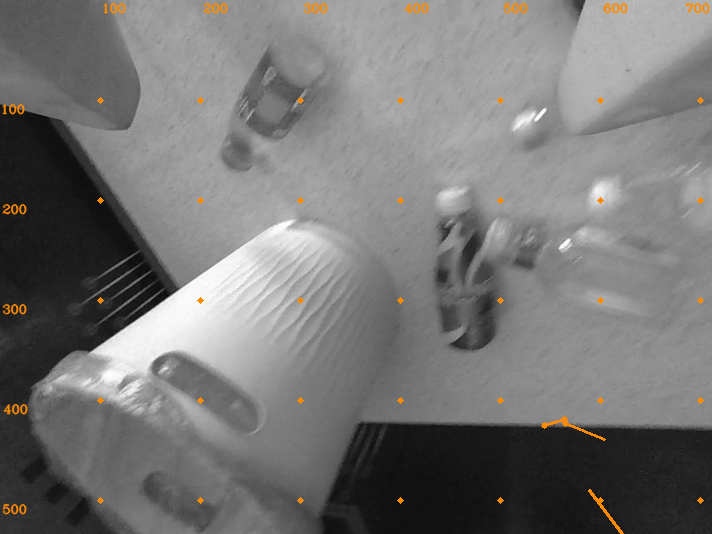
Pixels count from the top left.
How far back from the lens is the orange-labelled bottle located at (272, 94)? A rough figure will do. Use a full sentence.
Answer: The depth of the orange-labelled bottle located at (272, 94) is 38 cm.
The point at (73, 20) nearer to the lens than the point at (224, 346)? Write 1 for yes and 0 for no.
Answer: 1
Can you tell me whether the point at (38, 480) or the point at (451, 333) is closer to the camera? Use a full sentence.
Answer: Out of the point at (38, 480) and the point at (451, 333), closest to the camera is the point at (451, 333).
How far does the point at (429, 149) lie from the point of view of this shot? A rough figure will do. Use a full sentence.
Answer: The depth of the point at (429, 149) is 42 cm.
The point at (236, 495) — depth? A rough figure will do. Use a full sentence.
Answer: The point at (236, 495) has a depth from the camera of 28 cm.
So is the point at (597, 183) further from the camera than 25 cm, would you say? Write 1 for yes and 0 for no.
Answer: 1
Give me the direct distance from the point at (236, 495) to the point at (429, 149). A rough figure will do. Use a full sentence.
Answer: In the real scene, the point at (236, 495) and the point at (429, 149) are separated by 33 cm, point to point.
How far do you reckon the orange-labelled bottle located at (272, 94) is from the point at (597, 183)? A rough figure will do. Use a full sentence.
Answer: The distance from the orange-labelled bottle located at (272, 94) to the point at (597, 183) is 28 cm.
